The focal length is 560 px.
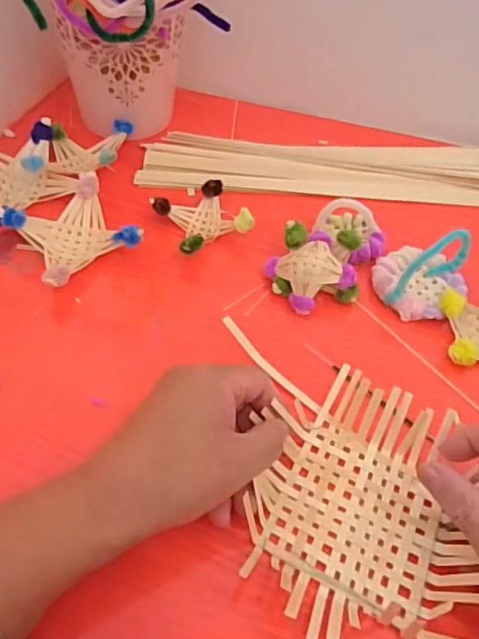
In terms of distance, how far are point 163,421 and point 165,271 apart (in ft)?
0.617

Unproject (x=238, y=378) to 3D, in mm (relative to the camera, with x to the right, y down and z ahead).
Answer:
(-1, 32, 312)

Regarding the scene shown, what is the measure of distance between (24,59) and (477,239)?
45.4 cm

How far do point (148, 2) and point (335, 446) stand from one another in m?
0.324

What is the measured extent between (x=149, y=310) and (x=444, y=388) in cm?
21.7

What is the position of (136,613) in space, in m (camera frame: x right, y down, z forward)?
(-0.053, 0.149, 0.297)

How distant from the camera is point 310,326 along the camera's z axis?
421mm

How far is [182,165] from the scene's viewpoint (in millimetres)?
511

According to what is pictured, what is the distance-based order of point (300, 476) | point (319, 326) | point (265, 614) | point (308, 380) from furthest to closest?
1. point (319, 326)
2. point (308, 380)
3. point (300, 476)
4. point (265, 614)

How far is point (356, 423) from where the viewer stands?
36.5cm

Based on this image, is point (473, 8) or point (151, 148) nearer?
point (151, 148)

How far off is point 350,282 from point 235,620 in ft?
0.768

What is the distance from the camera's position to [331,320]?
1.411ft

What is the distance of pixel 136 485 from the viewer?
26.5cm

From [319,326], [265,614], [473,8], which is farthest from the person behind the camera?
[473,8]

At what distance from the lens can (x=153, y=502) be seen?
0.864 ft

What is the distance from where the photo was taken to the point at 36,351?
0.387m

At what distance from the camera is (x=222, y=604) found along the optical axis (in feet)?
0.992

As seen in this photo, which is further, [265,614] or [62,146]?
[62,146]

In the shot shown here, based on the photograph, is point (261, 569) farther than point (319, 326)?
No

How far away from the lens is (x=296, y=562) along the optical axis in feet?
1.038

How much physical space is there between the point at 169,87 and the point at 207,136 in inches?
2.37

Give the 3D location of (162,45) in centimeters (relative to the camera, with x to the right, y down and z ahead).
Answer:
(-6.7, -23.8, 46.6)
